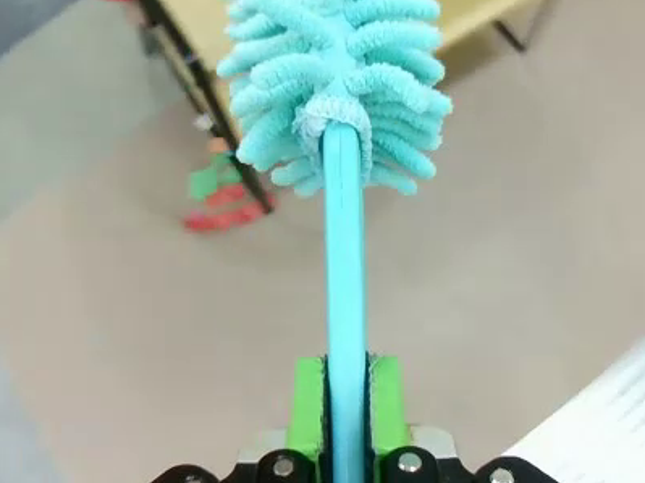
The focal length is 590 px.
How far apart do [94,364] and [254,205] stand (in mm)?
279

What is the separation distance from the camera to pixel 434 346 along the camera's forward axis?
25.84 inches

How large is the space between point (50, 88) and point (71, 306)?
1.376 m

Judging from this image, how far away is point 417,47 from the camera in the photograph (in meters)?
0.152

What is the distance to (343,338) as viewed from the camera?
137 millimetres

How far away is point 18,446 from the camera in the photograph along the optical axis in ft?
4.969

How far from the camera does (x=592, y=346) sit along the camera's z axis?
0.643m

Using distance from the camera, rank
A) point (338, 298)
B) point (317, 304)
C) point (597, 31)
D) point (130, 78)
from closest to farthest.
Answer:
point (338, 298)
point (317, 304)
point (597, 31)
point (130, 78)

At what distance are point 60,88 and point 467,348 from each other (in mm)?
1658

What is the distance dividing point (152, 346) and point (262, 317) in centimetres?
13.9

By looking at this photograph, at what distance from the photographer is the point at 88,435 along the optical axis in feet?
2.152

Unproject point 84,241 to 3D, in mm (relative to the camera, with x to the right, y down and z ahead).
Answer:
(-304, 1, 711)

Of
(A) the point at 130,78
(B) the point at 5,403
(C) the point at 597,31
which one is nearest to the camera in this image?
(C) the point at 597,31

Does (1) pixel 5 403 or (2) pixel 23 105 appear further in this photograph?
(2) pixel 23 105

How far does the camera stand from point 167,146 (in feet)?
2.402

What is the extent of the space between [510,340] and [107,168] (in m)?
0.547

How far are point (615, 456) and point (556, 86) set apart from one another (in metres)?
0.530

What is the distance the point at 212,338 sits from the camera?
674mm

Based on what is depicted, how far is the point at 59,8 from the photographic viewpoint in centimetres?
184.1

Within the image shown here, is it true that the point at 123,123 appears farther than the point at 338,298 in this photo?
Yes

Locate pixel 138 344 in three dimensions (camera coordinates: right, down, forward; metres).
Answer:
(-0.222, 0.125, 0.677)

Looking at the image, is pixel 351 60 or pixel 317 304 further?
pixel 317 304

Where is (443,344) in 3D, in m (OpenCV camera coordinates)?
(0.139, 0.119, 0.656)
